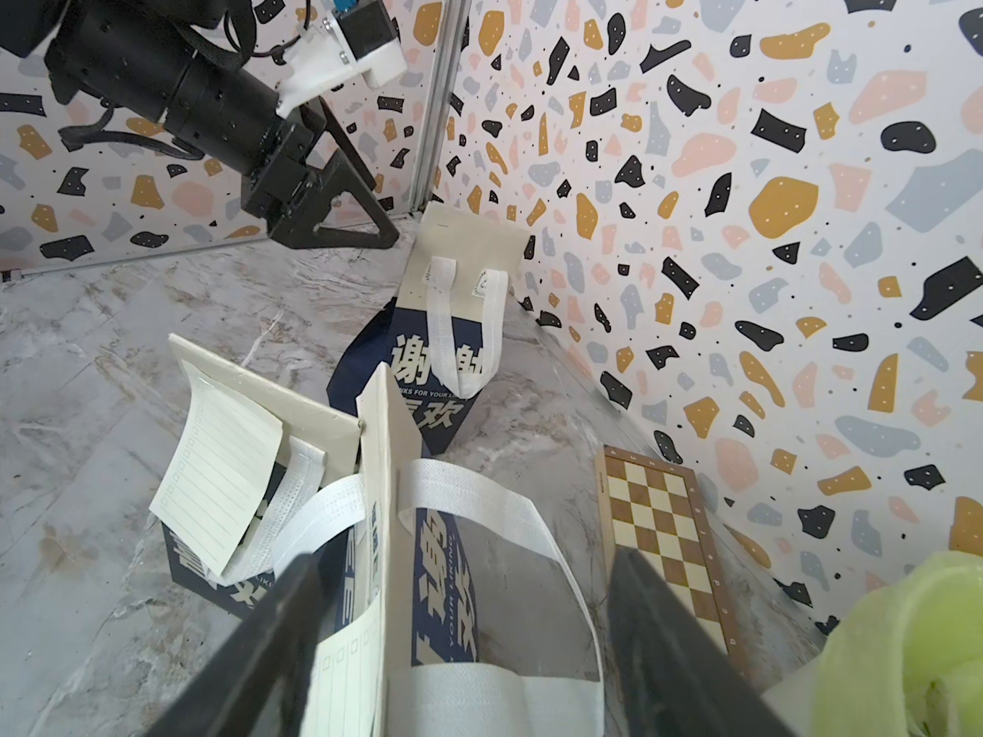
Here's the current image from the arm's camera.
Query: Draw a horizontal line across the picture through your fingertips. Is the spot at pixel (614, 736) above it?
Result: No.
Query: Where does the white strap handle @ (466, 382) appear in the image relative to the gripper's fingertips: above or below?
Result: In the image, the white strap handle @ (466, 382) is above the gripper's fingertips.
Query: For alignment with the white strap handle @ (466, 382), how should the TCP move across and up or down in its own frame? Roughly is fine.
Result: You'd move 1 centimeter to the left and 20 centimeters down.
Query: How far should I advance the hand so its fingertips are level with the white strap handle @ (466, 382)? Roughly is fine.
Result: About 33 centimeters along the axis.
